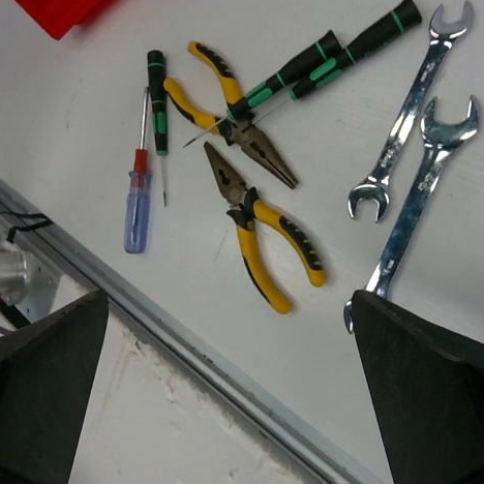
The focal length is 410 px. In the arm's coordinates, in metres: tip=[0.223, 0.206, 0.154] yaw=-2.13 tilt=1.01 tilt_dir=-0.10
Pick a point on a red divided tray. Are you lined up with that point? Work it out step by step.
Red divided tray: pixel (58, 8)
Where the gripper would land if lowered straight down: (367, 274)
Offset right in the picture ≈ -0.302 m
Offset up in the picture ≈ 0.273 m
Picture right, in the arm's axes = (cos(yaw), sin(yaw)) = (cos(-2.13), sin(-2.13)) = (-0.531, -0.848)
Picture up, in the arm's axes = (-sin(yaw), cos(yaw)) = (0.848, -0.531)
Move = offset right × picture right + offset up × picture up = -0.302 × (-0.531, -0.848) + 0.273 × (0.848, -0.531) = (0.392, 0.111) m
Goal = tip + move = (0.223, 0.206) + (0.392, 0.111) = (0.615, 0.317) m
Length of the move = √(0.392² + 0.111²) = 0.407 m
Lined up (within 0.02 m)? 0.407 ≥ 0.02, so no
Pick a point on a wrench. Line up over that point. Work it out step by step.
Wrench: pixel (445, 34)
Where the gripper would land if lowered straight down: (367, 274)
Offset right in the picture ≈ 0.053 m
Offset up in the picture ≈ 0.156 m
Picture right, in the arm's axes = (cos(yaw), sin(yaw)) = (cos(-2.13), sin(-2.13)) = (-0.531, -0.848)
Picture up, in the arm's axes = (-sin(yaw), cos(yaw)) = (0.848, -0.531)
Move = offset right × picture right + offset up × picture up = 0.053 × (-0.531, -0.848) + 0.156 × (0.848, -0.531) = (0.104, -0.128) m
Goal = tip + move = (0.223, 0.206) + (0.104, -0.128) = (0.327, 0.078) m
Length of the move = √(0.104² + (-0.128)²) = 0.165 m
Lined up already (within 0.02 m)? 0.165 ≥ 0.02, so no
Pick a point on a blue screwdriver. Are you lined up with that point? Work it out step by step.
Blue screwdriver: pixel (137, 222)
Where the gripper would land if lowered straight down: (367, 274)
Offset right in the picture ≈ -0.219 m
Offset up in the picture ≈ 0.045 m
Picture right, in the arm's axes = (cos(yaw), sin(yaw)) = (cos(-2.13), sin(-2.13)) = (-0.531, -0.848)
Picture up, in the arm's axes = (-sin(yaw), cos(yaw)) = (0.848, -0.531)
Move = offset right × picture right + offset up × picture up = -0.219 × (-0.531, -0.848) + 0.045 × (0.848, -0.531) = (0.154, 0.162) m
Goal = tip + move = (0.223, 0.206) + (0.154, 0.162) = (0.377, 0.368) m
Length of the move = √(0.154² + 0.162²) = 0.224 m
Lined up (within 0.02 m)? 0.224 ≥ 0.02, so no
